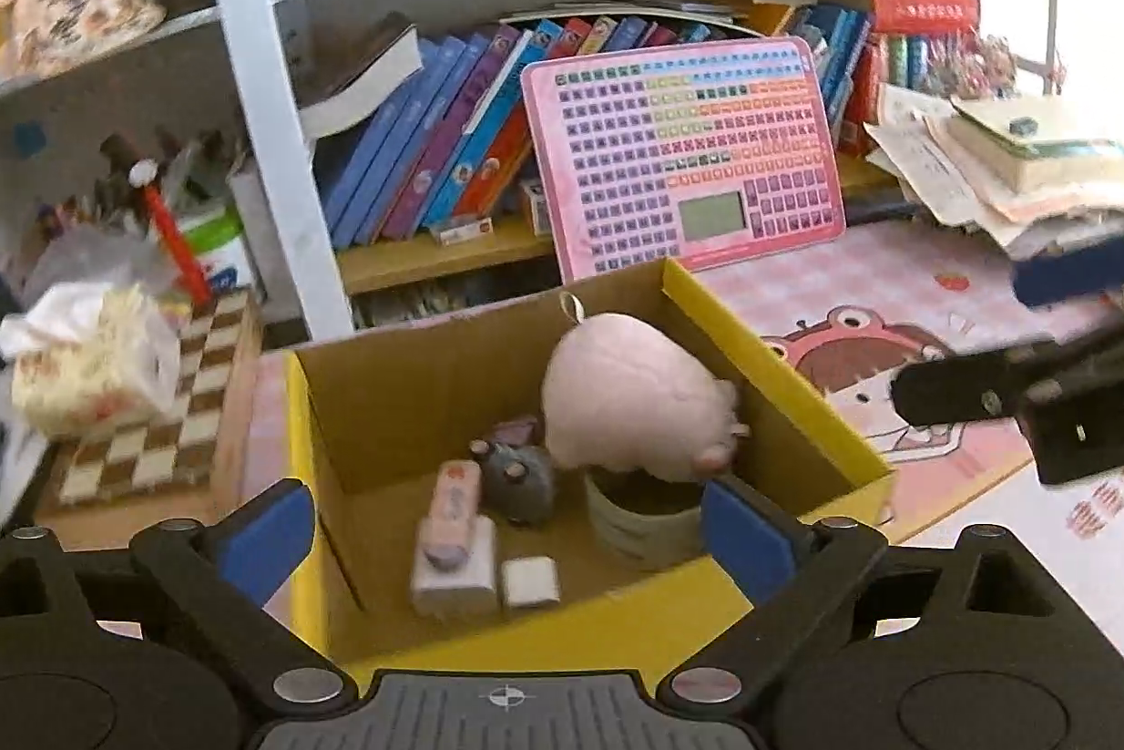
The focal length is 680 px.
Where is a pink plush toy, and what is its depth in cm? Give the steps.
Position in the image: (627, 398)
Edges: (543, 385), (734, 408)
Size in pixels = sqrt((734 - 543)^2 + (408 - 385)^2) = 192 px
Physical size ≈ 10.2 cm
Distance = focal length * physical size / size in pixels = 680 * 10.2 / 192 = 36.1 cm
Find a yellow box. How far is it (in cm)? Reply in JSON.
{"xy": [383, 406], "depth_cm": 40.9}
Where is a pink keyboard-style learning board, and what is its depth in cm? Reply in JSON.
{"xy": [698, 155], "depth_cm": 62.3}
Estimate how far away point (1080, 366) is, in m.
0.096
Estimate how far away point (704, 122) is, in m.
0.620
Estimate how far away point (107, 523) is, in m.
0.382
